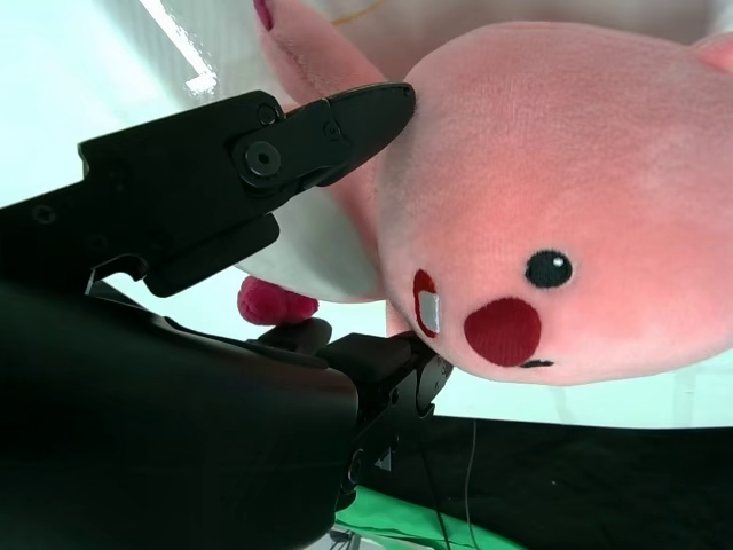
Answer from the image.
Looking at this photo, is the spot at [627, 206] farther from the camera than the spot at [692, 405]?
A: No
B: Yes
A
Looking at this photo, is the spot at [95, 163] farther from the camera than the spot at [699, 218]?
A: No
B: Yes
A
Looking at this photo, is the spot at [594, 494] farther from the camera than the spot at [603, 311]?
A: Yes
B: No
A
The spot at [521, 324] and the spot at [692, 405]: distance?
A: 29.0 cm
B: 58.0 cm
A
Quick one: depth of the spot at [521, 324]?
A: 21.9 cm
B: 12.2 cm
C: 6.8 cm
B
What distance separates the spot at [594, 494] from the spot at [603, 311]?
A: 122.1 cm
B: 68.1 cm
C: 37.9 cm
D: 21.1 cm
B
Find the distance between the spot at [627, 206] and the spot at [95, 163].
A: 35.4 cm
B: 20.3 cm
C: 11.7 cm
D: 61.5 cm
C
